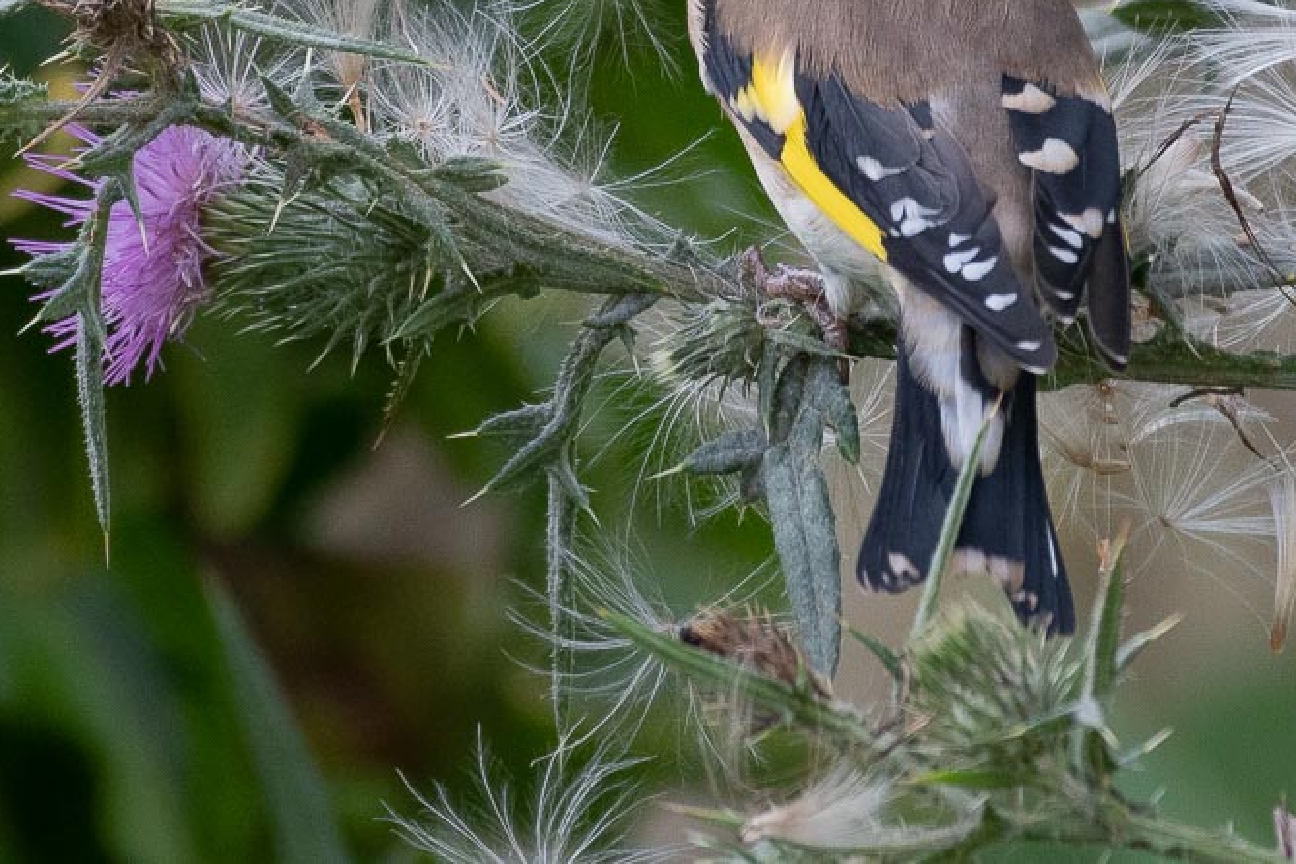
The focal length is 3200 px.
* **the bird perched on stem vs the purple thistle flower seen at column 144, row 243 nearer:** The purple thistle flower
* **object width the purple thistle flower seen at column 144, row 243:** 31 mm
